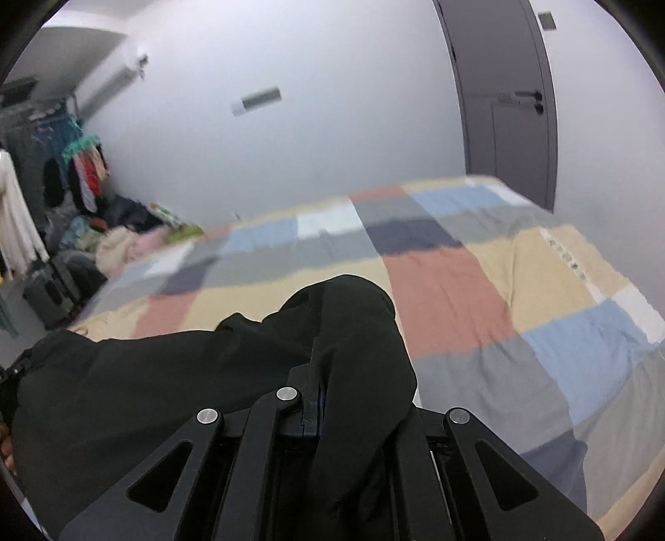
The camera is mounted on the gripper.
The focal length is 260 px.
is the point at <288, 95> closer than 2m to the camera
Yep
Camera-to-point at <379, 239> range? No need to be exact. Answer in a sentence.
Seen from the camera, the point at <379, 239> lies at a depth of 0.6m.
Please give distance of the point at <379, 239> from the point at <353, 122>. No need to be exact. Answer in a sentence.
distance from the point at <379, 239> to the point at <353, 122> is roughly 1.3m
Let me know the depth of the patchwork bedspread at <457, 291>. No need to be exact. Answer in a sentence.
The distance from the camera to the patchwork bedspread at <457, 291> comes out to 0.4m.
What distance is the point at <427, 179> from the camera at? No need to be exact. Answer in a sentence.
The range from the camera to the point at <427, 179> is 1.7m.
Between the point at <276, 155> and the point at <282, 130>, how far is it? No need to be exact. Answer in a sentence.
distance from the point at <282, 130> to the point at <276, 155> is roughly 0.2m
